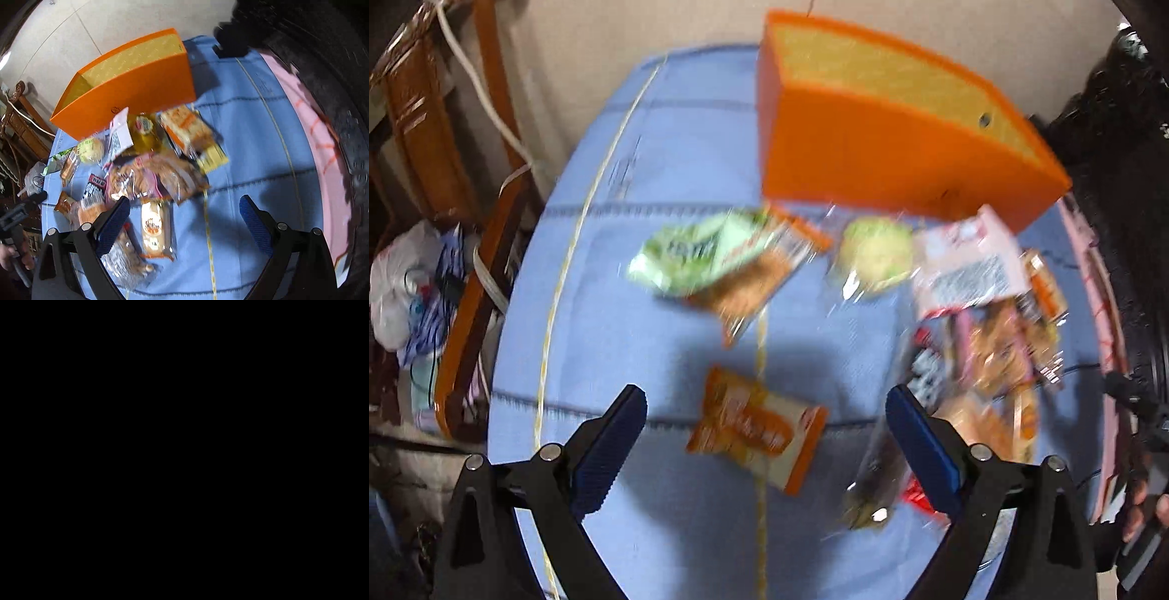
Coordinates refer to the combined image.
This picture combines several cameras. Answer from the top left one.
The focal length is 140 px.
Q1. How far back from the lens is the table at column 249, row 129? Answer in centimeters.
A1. It's roughly 23 centimeters from the lens.

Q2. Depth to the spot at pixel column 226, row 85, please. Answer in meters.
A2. That's 0.28 meters.

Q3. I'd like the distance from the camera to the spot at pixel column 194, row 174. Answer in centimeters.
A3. About 19 centimeters from the camera.

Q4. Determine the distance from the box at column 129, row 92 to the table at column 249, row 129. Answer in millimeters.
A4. ~224 millimeters

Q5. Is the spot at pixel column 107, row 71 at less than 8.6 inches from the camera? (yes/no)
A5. no

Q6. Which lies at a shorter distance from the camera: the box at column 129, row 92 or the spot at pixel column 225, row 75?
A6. The box at column 129, row 92 is closer.

